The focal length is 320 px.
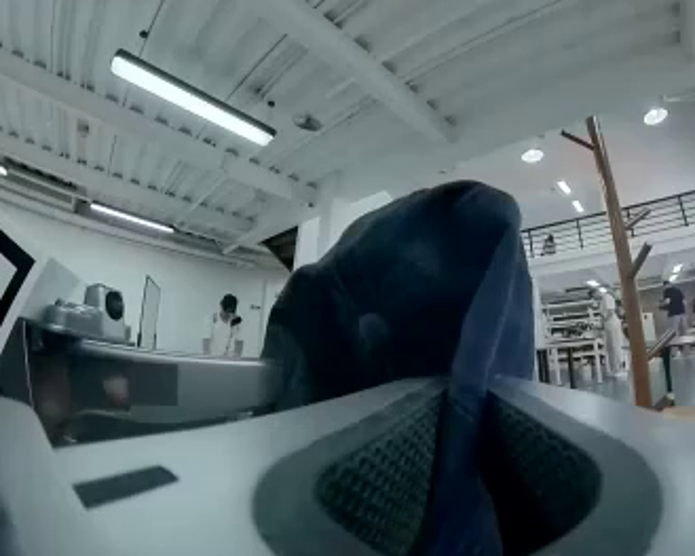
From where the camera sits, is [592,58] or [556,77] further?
[556,77]

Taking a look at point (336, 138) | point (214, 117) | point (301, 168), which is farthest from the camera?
point (301, 168)

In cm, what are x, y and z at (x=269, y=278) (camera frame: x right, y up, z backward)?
(-152.5, -1.2, -655.2)

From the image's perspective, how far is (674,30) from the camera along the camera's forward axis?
0.86 meters

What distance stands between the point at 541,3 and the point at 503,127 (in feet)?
3.16

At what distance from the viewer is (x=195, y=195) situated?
171.10 inches

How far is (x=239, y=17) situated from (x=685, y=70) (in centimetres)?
280.9

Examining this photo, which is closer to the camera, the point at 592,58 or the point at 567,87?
the point at 592,58

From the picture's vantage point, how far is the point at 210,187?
395.4cm

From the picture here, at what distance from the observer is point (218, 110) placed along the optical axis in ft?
6.55

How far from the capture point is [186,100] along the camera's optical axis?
191.5 cm

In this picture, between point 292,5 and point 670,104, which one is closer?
point 292,5

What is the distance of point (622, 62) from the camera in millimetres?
1229

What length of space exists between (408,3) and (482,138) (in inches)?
45.34

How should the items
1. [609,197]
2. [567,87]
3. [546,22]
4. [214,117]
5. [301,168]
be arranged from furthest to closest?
[301,168]
[214,117]
[567,87]
[546,22]
[609,197]

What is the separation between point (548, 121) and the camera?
5.636ft

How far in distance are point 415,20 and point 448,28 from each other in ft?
0.69

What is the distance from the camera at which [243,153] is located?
10.516 ft

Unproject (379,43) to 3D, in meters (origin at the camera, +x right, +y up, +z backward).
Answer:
(0.103, 1.443, -1.693)

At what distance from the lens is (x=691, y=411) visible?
85.8 cm

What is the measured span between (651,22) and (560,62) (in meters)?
0.65

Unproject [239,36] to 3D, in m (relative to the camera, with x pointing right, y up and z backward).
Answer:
(-0.804, 1.476, -1.793)

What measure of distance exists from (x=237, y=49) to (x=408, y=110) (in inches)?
49.37
